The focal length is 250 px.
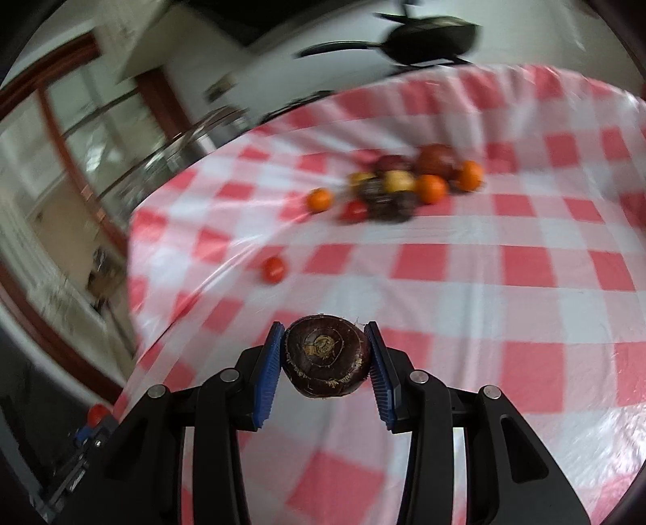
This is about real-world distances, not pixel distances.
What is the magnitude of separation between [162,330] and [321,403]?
0.287 metres

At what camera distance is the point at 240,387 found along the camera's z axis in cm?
7.4

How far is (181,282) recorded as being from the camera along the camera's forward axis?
1.116 feet

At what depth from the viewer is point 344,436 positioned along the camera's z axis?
145 mm

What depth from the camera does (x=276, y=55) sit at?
778 millimetres

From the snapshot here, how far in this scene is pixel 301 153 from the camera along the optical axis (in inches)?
17.50

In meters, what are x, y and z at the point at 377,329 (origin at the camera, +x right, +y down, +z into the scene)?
(0.024, 0.028, 0.109)

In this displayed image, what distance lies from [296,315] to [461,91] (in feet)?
1.194

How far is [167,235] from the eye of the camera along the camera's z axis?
12.90 inches

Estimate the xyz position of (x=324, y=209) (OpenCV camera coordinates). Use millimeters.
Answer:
(-1, -95, 400)

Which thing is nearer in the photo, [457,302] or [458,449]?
[458,449]

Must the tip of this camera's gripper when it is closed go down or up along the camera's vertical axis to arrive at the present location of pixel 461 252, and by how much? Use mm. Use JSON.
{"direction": "up", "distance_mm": 53}

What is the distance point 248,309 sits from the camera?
292 millimetres

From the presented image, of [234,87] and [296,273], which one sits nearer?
[296,273]

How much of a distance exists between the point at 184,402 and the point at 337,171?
0.432 meters

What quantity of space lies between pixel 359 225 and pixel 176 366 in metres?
0.312

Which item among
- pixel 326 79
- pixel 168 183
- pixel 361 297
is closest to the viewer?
pixel 361 297

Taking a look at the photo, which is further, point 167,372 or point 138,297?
point 138,297

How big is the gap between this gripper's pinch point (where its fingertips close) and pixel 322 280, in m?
0.151

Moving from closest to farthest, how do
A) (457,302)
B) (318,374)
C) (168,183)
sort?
(318,374) → (457,302) → (168,183)

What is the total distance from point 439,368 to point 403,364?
3.77 inches

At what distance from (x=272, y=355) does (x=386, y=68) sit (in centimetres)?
101.5

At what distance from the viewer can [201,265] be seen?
0.358 metres

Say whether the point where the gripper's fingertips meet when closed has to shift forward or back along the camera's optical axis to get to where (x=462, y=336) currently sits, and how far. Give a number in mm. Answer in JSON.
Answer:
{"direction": "forward", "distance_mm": 36}

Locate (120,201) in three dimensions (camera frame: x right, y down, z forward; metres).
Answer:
(-1.381, -0.450, 1.210)

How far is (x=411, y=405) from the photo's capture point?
68 millimetres

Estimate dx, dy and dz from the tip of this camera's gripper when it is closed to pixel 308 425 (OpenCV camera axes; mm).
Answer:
(-13, 82, 31)
